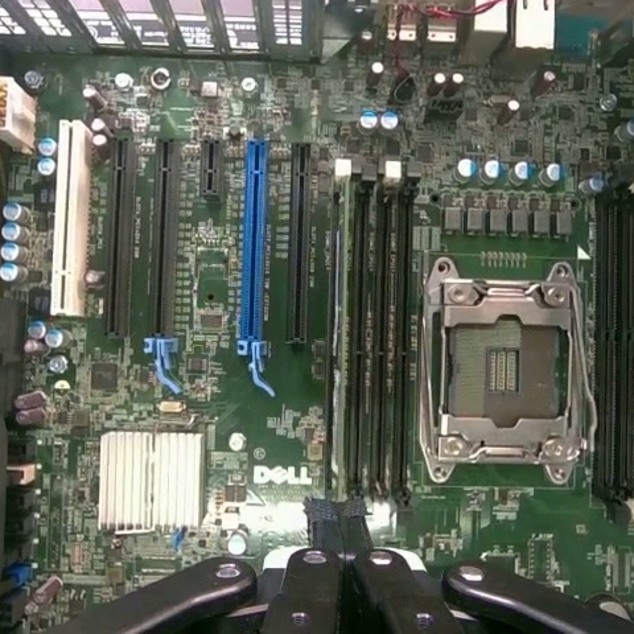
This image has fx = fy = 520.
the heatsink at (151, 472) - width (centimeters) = 4.5
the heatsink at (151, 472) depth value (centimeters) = 23.1
